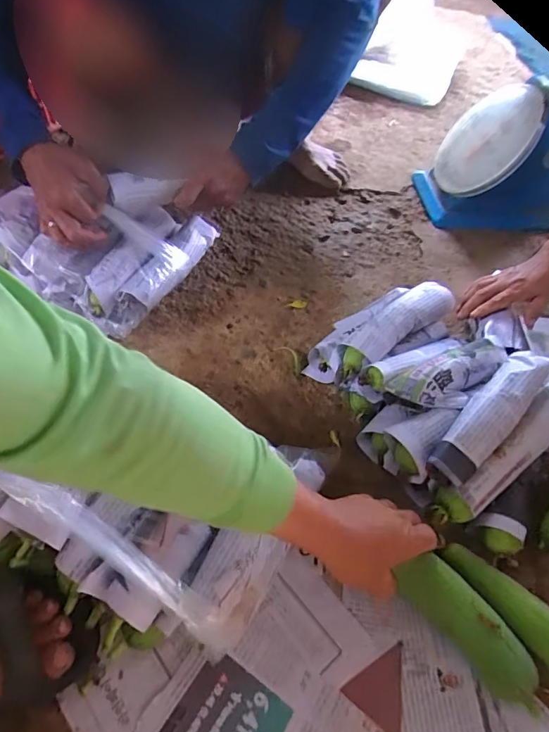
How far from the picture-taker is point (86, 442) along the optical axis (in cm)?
28.0

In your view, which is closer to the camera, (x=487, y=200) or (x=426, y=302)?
(x=426, y=302)

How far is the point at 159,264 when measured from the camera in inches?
27.54

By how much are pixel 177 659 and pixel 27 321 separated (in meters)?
0.394

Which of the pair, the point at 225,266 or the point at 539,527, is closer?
the point at 539,527

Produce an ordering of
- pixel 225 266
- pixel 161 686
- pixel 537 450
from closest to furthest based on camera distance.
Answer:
pixel 161 686 < pixel 537 450 < pixel 225 266

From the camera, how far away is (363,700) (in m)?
0.455

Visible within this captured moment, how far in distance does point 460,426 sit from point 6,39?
78.8cm

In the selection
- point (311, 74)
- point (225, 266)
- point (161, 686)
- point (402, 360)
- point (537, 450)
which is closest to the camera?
point (161, 686)

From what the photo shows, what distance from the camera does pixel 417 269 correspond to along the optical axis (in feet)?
2.768

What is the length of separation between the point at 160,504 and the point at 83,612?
22.4 centimetres

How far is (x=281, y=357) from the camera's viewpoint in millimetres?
718

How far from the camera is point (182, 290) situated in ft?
2.601

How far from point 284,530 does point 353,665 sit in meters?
0.202

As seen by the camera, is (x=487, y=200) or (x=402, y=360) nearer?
(x=402, y=360)

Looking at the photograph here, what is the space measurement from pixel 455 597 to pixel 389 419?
21.4 centimetres

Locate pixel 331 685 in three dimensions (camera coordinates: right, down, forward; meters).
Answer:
(0.057, 0.319, 0.461)

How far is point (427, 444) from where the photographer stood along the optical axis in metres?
0.538

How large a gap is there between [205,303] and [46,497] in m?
0.417

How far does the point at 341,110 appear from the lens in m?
1.218

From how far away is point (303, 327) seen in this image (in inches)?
29.75

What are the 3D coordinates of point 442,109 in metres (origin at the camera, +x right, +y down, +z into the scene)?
(0.449, -0.687, 1.264)

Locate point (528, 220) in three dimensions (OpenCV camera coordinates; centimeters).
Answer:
(49.3, -28.2, 91.3)
